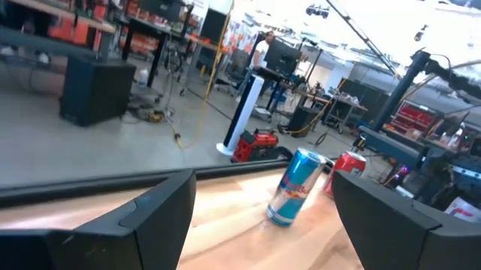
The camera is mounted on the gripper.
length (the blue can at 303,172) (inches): 5.5
